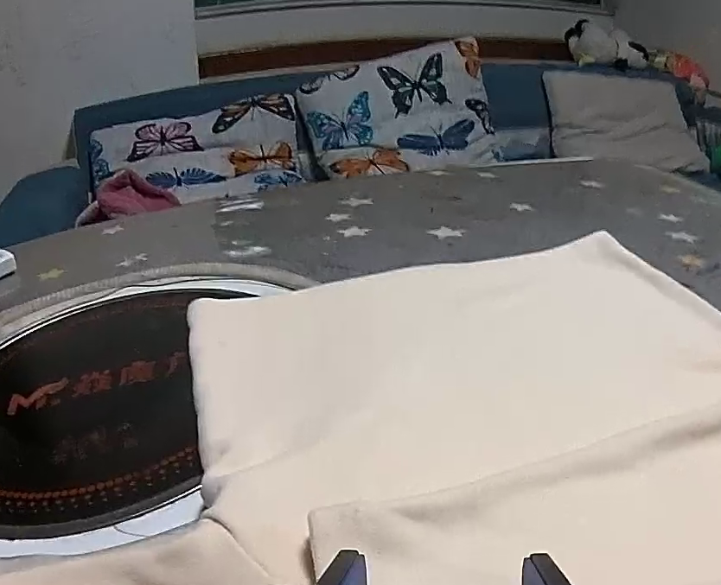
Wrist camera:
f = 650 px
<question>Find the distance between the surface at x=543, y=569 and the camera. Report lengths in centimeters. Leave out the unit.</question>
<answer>11.4</answer>
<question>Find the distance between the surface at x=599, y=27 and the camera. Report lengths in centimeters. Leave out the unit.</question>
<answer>231.7</answer>
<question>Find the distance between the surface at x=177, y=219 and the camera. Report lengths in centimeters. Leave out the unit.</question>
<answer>59.5</answer>
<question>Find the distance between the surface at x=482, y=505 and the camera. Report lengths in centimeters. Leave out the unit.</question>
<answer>19.6</answer>
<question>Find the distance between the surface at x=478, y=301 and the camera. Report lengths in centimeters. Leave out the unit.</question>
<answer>35.8</answer>
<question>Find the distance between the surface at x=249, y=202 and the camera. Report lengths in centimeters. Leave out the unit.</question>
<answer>61.9</answer>
